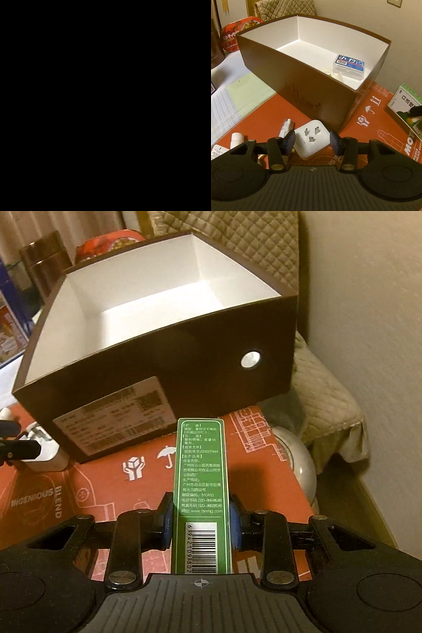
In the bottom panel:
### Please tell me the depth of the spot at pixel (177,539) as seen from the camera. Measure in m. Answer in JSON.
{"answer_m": 0.112}

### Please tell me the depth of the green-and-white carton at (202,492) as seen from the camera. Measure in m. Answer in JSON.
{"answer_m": 0.129}

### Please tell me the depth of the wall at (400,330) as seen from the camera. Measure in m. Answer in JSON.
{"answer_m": 0.518}

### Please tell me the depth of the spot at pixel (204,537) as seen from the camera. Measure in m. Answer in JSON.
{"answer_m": 0.114}

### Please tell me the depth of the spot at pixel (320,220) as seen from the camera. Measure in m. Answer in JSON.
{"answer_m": 0.582}

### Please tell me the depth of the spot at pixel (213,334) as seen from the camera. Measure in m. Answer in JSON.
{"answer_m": 0.199}

